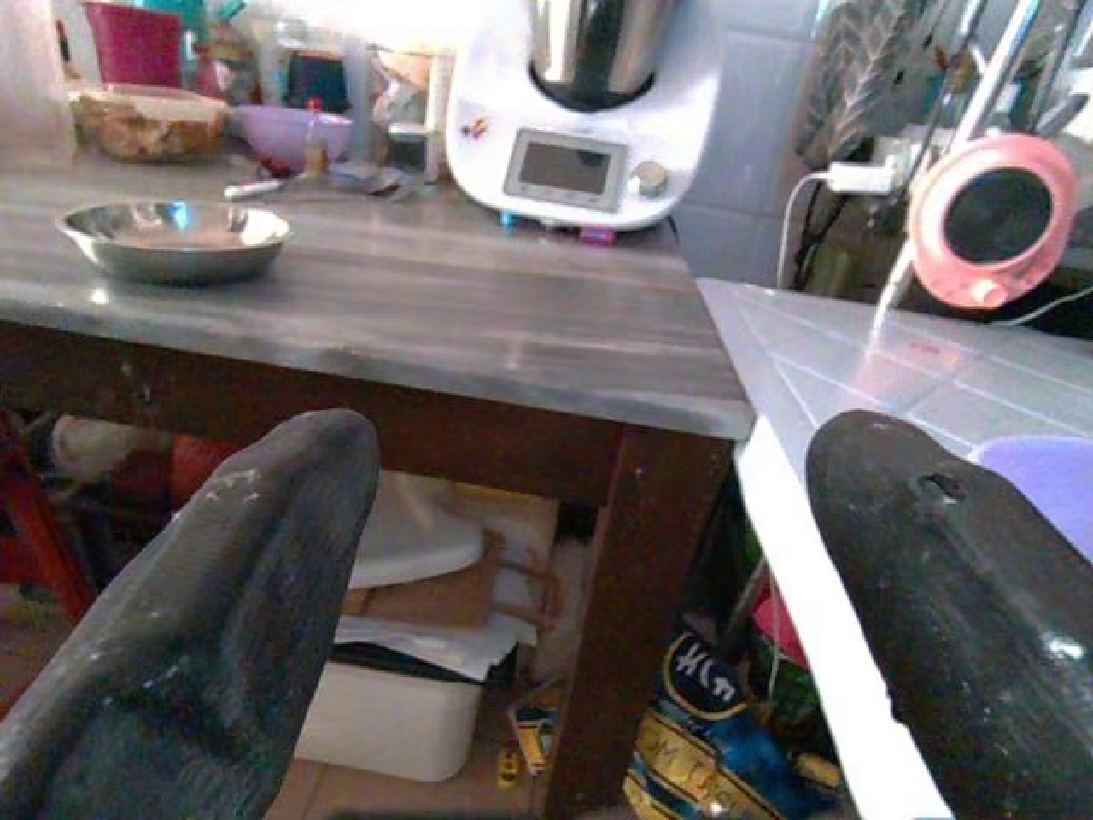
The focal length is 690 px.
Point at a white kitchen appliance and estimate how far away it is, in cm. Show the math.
Position in the image: (543, 161)
Edges: (448, 115), (711, 115)
Apparent size = 711 - 448 = 263 px
Actual size: about 29.0 cm
Distance from the camera = focal length * actual size / apparent size = 690 * 29.0 / 263 = 76.1 cm
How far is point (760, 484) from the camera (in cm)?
35.8
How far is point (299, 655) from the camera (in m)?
0.072
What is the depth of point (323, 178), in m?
0.804
